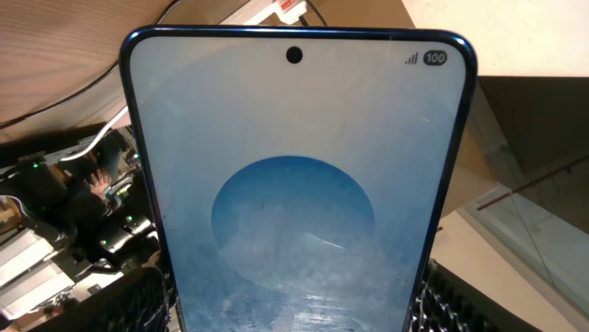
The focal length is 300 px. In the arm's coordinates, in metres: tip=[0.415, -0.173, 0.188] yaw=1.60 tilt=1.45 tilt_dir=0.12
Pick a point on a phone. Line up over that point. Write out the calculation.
Phone: pixel (294, 203)
Where the gripper would land: (293, 272)
Offset right in the image ≈ 0.016 m
Offset up in the image ≈ 0.007 m
Image right, in the arm's axes = (cos(yaw), sin(yaw)) = (cos(1.60), sin(1.60)) = (-0.029, 1.000)
Image up, in the arm's axes = (-sin(yaw), cos(yaw)) = (-1.000, -0.029)
Move = offset right * image right + offset up * image up = 0.016 * (-0.029, 1.000) + 0.007 * (-1.000, -0.029) = (-0.007, 0.016) m
Goal = tip + move = (0.415, -0.173) + (-0.007, 0.016) = (0.408, -0.157) m
Distance to move = sqrt((-0.007)^2 + 0.016^2) = 0.017 m
Lined up to begin with (within 0.02 m)? 0.017 < 0.02, so yes
